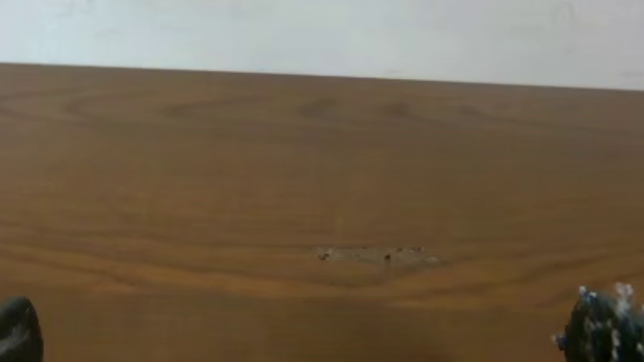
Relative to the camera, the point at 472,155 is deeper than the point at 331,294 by 5.9 in.
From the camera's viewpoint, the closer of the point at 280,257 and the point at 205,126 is the point at 280,257.
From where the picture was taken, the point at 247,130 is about 19.5 in away.
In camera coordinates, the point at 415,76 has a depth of 24.1 in.
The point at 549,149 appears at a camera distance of 19.6 in.
